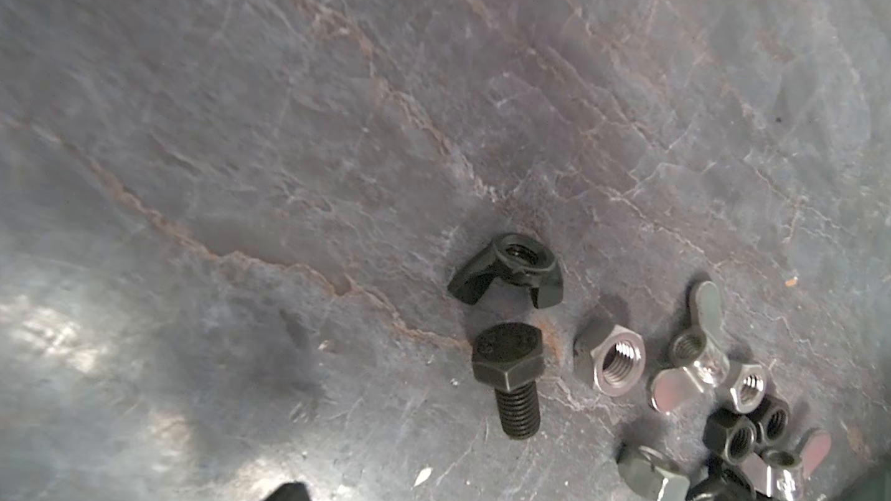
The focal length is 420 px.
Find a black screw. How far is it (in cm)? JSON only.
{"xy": [508, 348], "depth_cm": 12.6}
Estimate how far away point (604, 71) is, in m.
0.141
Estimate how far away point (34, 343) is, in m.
0.092
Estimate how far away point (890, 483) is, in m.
0.264
